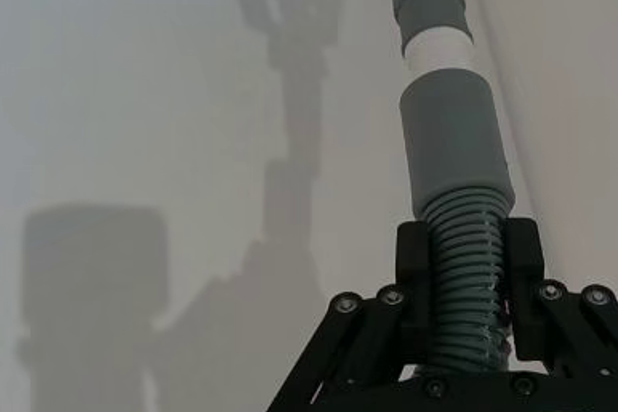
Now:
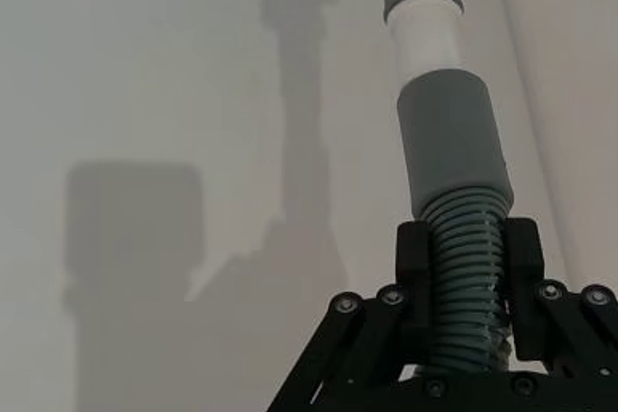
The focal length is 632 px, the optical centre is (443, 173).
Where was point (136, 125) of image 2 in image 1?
[162, 161]
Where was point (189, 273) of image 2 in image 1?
[214, 298]
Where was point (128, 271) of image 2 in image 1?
[158, 297]
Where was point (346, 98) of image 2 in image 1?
[350, 133]
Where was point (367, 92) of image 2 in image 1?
[369, 127]
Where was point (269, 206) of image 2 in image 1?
[284, 234]
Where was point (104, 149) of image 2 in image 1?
[133, 184]
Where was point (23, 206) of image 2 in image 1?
[61, 237]
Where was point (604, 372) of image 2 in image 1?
on the gripper
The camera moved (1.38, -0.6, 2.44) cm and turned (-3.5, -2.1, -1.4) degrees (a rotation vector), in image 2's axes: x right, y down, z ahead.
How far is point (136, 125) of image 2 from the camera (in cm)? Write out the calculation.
Same point in image 1: (162, 161)
Lens distortion: small
Corrected for the turn = (162, 161) rotated by (3.5, 2.1, 1.4) degrees = (189, 116)
Shift in x = 189 - 136 = 53 px
Pixels from centre = 189 - 443 = -254 px
Depth = (focal length × move right - pixels from centre × move ahead) / shift = (632 × 1.38 - (-254) × 2.44) / 53 = (872.16 - (-619.76)) / 53 = 1491.92 / 53 = 28.1 cm
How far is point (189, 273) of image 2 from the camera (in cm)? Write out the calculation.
Same point in image 1: (214, 298)
Lens distortion: small
Corrected for the turn = (214, 298) rotated by (3.5, 2.1, 1.4) degrees = (240, 252)
Shift in x = 240 - 189 = 51 px
Pixels from centre = 240 - 443 = -203 px
Depth = (focal length × move right - pixels from centre × move ahead) / shift = (632 × 1.38 - (-203) × 2.44) / 51 = (872.16 - (-495.32)) / 51 = 1367.48 / 51 = 26.8 cm
